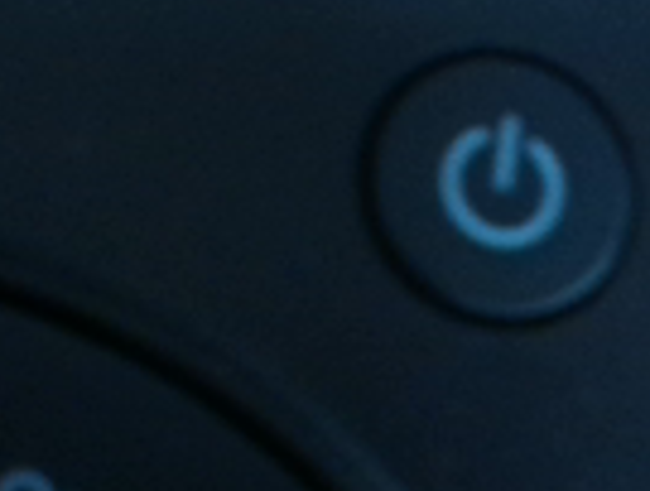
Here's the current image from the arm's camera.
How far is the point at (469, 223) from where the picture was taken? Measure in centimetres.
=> 6.3cm
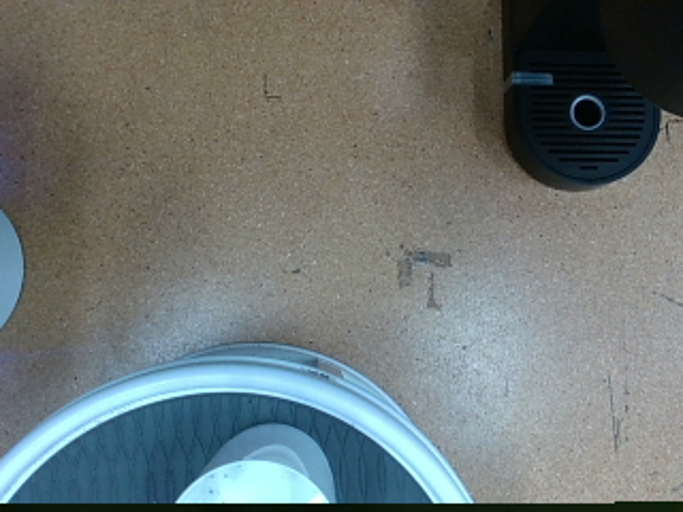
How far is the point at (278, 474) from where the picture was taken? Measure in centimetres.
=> 26.4cm
